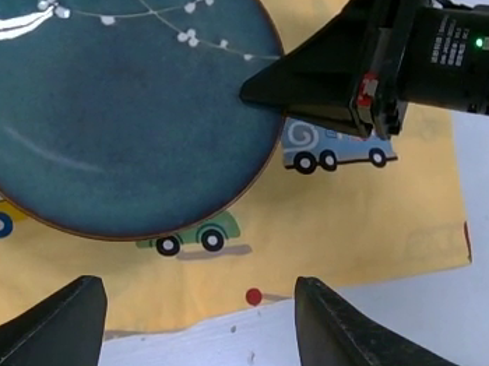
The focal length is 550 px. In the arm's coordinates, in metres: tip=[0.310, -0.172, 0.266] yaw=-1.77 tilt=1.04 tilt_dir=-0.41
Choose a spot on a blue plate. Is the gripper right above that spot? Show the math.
Blue plate: pixel (116, 80)
Going straight down, the gripper lands at: (89, 289)
Offset right in the picture ≈ 0.010 m
Offset up in the picture ≈ 0.139 m
Picture right, in the arm's axes = (cos(yaw), sin(yaw)) = (cos(-1.77), sin(-1.77)) = (-0.198, -0.980)
Picture up, in the arm's axes = (-sin(yaw), cos(yaw)) = (0.980, -0.198)
Move = offset right × picture right + offset up × picture up = 0.010 × (-0.198, -0.980) + 0.139 × (0.980, -0.198) = (0.134, -0.037) m
Target = tip + move = (0.310, -0.172) + (0.134, -0.037) = (0.444, -0.209) m
Length of the move = √(0.134² + (-0.037)²) = 0.139 m
Lined up (within 0.02 m)? 0.139 ≥ 0.02, so no
